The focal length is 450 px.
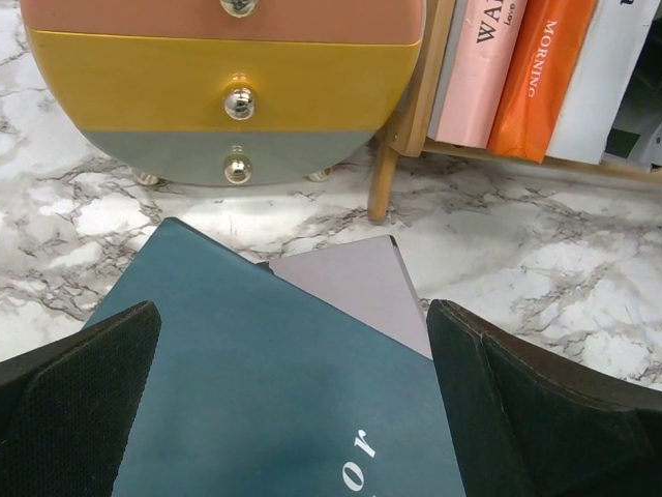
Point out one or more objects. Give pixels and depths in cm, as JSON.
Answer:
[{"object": "teal cover", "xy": [265, 384], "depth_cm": 19.8}, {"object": "grey book", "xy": [358, 285], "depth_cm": 27.1}]

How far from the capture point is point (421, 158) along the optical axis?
464 millimetres

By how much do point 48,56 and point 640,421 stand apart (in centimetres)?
29.6

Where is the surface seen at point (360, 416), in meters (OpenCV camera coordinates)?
(0.013, 0.076, 0.201)

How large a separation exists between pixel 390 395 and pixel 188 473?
0.093 metres

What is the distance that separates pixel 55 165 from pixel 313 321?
12.17 inches

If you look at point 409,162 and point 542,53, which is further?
point 409,162

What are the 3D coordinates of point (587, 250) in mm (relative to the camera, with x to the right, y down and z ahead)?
(257, 2, 458)

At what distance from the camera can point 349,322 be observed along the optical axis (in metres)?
0.218

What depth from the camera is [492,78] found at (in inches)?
11.14

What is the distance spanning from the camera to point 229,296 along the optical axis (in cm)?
21.1

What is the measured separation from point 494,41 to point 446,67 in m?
0.031

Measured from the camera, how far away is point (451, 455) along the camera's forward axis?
0.662 feet

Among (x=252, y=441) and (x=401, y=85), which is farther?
(x=401, y=85)

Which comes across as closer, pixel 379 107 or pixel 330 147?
pixel 379 107

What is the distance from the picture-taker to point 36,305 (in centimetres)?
33.6

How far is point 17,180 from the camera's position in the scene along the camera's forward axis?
37.2 cm

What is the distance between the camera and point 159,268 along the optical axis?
0.210 meters
